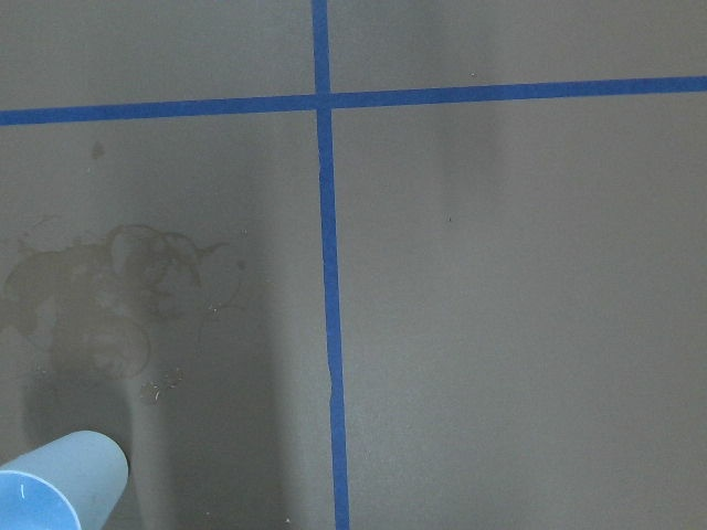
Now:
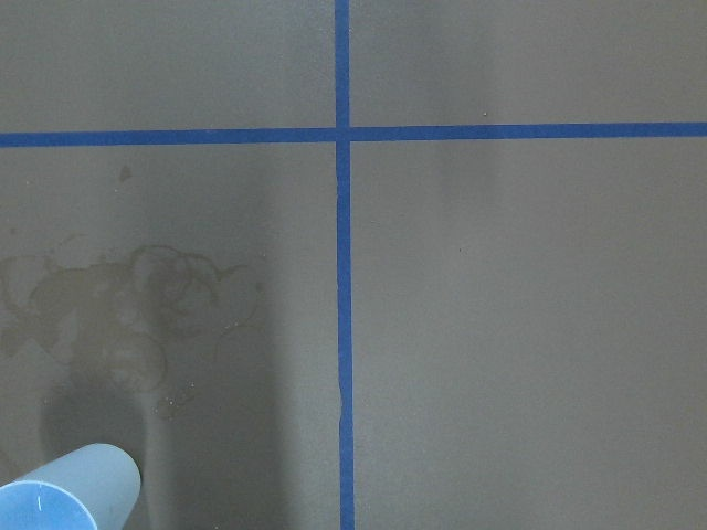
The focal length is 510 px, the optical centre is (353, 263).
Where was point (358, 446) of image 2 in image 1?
[350, 427]
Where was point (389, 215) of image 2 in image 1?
[375, 186]
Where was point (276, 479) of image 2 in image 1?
[267, 463]
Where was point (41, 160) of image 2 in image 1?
[10, 139]
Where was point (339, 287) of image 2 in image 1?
[325, 263]
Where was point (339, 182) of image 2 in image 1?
[322, 153]
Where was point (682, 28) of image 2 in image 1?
out of view
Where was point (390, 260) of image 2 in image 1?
[377, 233]
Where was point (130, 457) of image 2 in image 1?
[116, 444]
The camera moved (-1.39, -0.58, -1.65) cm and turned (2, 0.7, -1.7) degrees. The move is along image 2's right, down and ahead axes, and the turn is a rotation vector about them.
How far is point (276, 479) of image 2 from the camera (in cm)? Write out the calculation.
In image 1: (267, 463)
Lens distortion: small
With the camera's turn undone = (267, 463) rotated by (-2, -0.7, 1.7) degrees = (253, 482)
Parallax in x = 253 − 276 = -23 px
Pixels from centre = 253 − 353 = -100 px
Depth = (focal length × move right − pixels from centre × move ahead) ÷ parallax = (510 × (-1.39) − (-100) × (-1.65)) ÷ (-23) = (-708.9 − 165) ÷ (-23) = -873.9 ÷ (-23) = 38.0 cm
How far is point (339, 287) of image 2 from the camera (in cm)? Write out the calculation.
In image 1: (325, 263)
Lens distortion: small
With the camera's turn undone = (325, 263) rotated by (-2, -0.7, 1.7) degrees = (318, 280)
Parallax in x = 318 − 339 = -21 px
Pixels from centre = 318 − 353 = -35 px
Depth = (focal length × move right − pixels from centre × move ahead) ÷ parallax = (510 × (-1.39) − (-35) × (-1.65)) ÷ (-21) = (-708.9 − 57.75) ÷ (-21) = -766.65 ÷ (-21) = 36.5 cm
